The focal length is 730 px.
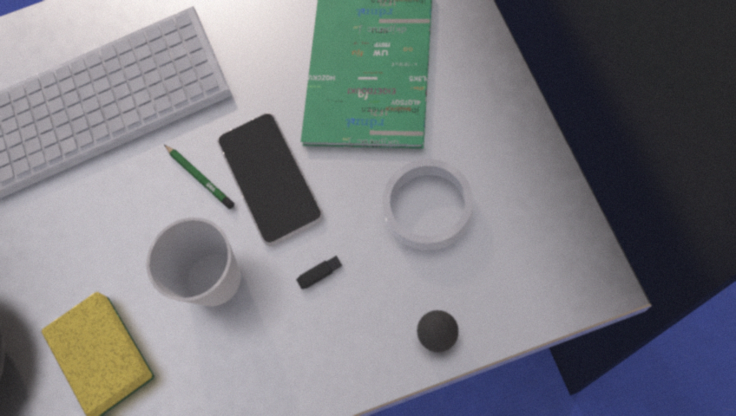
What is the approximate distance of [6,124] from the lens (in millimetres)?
831

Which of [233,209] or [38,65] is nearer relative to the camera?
[233,209]

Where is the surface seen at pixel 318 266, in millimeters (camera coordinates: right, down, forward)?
(-51, 59, 738)

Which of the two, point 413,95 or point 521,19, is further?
point 521,19

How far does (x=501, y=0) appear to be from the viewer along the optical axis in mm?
983

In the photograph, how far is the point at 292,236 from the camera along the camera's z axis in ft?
2.494

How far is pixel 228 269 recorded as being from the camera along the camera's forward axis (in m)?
0.678

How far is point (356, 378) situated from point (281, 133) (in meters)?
0.276

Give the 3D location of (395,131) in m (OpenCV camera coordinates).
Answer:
(0.029, -0.082, 0.779)

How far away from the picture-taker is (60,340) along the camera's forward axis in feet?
2.375

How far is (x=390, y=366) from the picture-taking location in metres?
0.704

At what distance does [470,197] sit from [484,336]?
0.454ft

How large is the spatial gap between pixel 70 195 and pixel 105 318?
164 mm

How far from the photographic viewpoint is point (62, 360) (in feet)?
2.351

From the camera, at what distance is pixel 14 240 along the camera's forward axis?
2.617 feet

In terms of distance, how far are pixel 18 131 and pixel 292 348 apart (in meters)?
0.407

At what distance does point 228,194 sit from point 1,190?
0.256 m

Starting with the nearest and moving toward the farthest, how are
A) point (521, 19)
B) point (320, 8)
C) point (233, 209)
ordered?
1. point (233, 209)
2. point (320, 8)
3. point (521, 19)

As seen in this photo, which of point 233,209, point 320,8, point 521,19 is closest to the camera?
point 233,209

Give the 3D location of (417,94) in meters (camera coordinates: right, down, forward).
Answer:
(0.054, -0.124, 0.792)

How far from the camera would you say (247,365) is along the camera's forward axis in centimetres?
72.0

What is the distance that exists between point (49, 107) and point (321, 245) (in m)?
0.360
